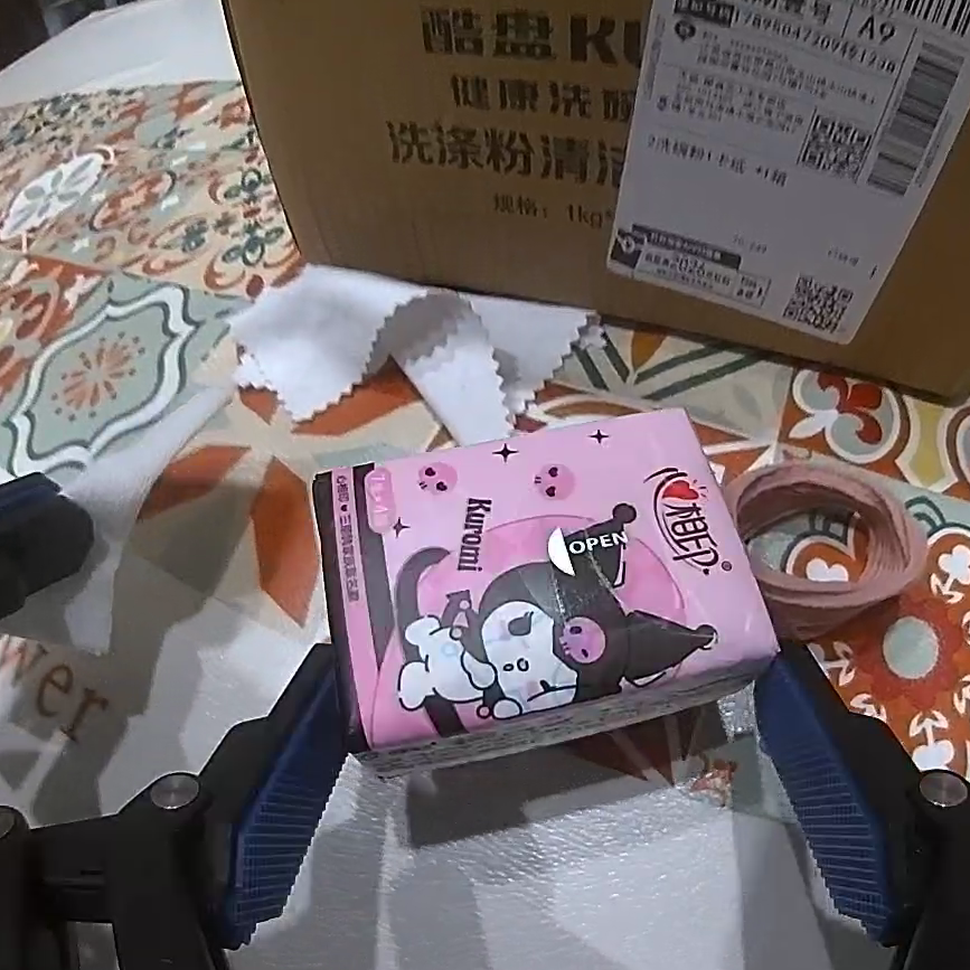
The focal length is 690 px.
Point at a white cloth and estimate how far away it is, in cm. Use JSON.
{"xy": [319, 335], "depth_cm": 20.3}
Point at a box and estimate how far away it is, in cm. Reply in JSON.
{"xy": [443, 6], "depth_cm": 13.9}
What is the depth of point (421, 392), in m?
0.195
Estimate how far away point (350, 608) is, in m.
0.105
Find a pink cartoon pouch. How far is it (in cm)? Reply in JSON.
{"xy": [524, 592], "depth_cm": 10.6}
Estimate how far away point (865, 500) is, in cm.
15.5
